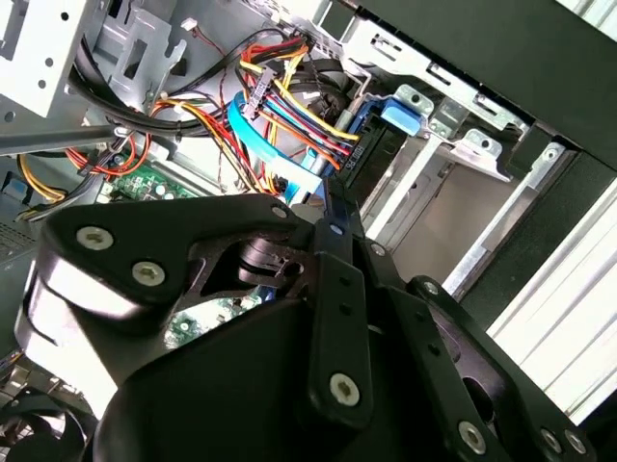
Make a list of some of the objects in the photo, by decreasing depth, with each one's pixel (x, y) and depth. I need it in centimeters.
green circuit board: [146, 183], 32.5 cm
black cable: [231, 56], 30.0 cm
white cable connector: [190, 23], 29.0 cm
black cable: [340, 98], 27.0 cm
black cable: [326, 64], 24.9 cm
black cable: [133, 120], 24.8 cm
black cable: [299, 76], 24.2 cm
black cable: [85, 64], 20.0 cm
blue flat cable: [278, 161], 16.6 cm
colorful wire bundle: [281, 110], 15.9 cm

